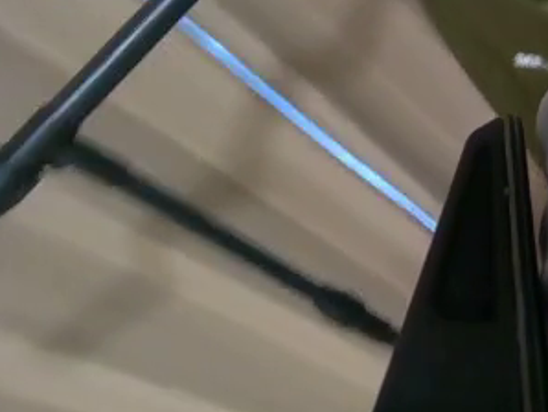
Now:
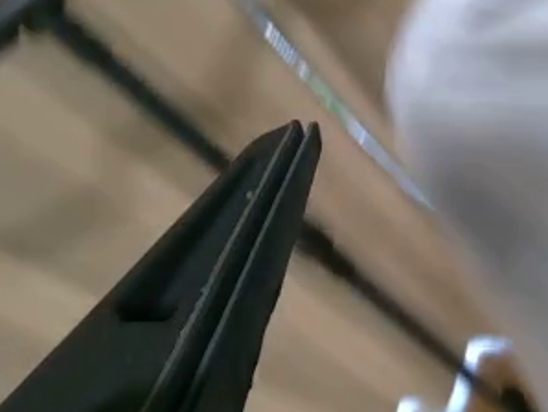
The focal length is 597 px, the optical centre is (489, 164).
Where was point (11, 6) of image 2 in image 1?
[31, 147]
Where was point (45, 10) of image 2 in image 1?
[62, 144]
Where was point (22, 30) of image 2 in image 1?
[46, 167]
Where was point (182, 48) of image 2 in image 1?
[197, 132]
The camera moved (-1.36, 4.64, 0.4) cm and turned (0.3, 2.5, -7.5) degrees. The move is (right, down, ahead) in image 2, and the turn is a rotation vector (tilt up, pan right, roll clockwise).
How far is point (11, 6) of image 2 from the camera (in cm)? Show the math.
In image 1: (31, 147)
Lens distortion: too large to triangulate
Depth: about 36.3 cm
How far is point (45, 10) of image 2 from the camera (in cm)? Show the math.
In image 1: (62, 144)
Lens distortion: too large to triangulate
Depth: about 37.3 cm
